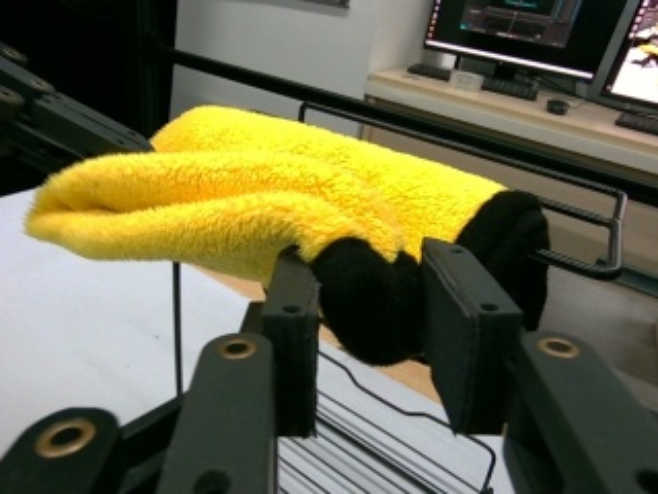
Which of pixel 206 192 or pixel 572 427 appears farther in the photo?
pixel 206 192

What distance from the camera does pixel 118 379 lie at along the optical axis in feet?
1.309

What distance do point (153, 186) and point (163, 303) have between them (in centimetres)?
40.3

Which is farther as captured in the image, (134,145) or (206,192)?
(134,145)

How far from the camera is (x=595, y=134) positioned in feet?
3.824

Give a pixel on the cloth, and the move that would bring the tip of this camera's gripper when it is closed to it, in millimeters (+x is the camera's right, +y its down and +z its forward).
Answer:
[286, 206], offset (-19, -16, -10)

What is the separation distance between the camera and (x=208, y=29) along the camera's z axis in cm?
167.2

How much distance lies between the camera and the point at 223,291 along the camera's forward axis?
533 millimetres

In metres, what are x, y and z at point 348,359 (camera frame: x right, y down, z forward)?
(0.020, 0.117, 0.466)

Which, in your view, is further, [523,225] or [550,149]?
[550,149]

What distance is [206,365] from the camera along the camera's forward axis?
0.064m

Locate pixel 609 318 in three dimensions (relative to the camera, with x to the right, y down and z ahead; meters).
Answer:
(1.110, 0.281, 1.753)

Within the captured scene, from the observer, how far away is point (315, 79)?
1518 mm

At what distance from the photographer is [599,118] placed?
131.5 centimetres

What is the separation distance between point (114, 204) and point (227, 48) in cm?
171.6

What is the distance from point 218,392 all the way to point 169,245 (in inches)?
2.78

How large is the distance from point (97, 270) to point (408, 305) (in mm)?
528

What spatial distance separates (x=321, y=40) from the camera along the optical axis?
1455 millimetres
